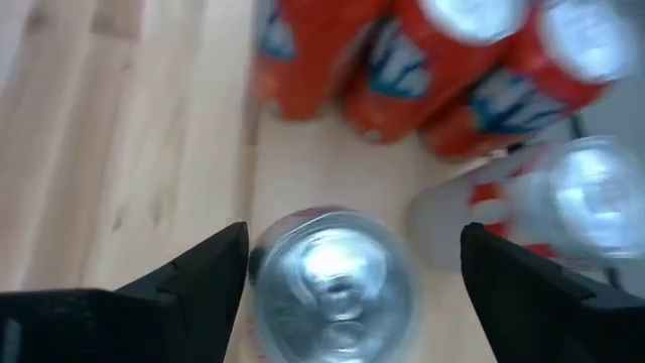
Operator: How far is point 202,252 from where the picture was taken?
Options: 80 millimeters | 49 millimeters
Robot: 80 millimeters
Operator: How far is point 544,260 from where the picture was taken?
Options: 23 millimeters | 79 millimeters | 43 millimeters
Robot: 79 millimeters
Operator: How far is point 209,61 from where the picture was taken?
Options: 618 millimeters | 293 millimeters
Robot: 293 millimeters
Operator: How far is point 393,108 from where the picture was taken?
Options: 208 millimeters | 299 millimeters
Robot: 208 millimeters
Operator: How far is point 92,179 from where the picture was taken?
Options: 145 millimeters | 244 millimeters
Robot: 244 millimeters
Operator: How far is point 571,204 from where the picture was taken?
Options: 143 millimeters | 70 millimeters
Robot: 143 millimeters
